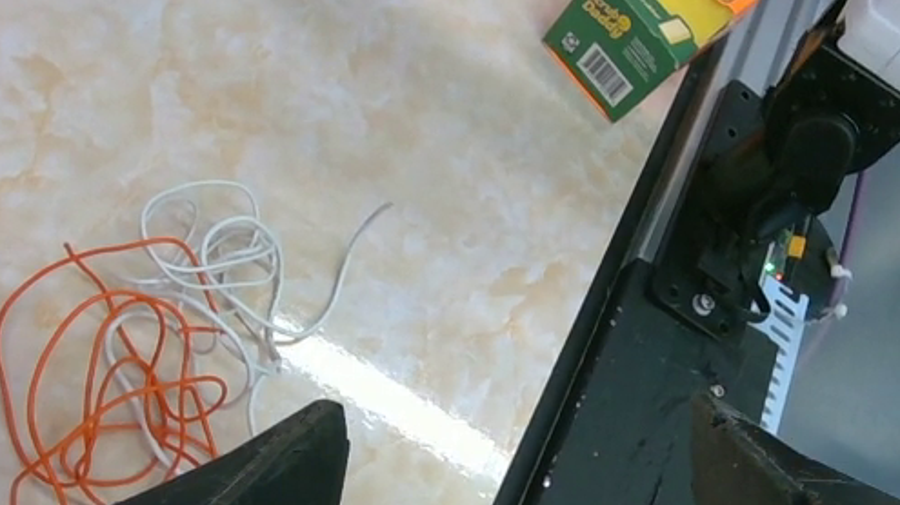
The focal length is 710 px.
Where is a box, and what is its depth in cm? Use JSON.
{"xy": [659, 0], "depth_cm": 40.2}
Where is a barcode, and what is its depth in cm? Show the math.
Location: (595, 64)
Edge pixels: (585, 53), (622, 98)
Apparent size = √((622 - 585)² + (98 - 53)²) = 58 px
Physical size ≈ 3.5 cm
Distance = focal length × physical size / apparent size = 710 × 3.5 / 58 = 42.8 cm
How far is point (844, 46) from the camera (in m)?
0.323
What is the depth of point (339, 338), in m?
0.335
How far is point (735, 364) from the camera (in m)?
0.429
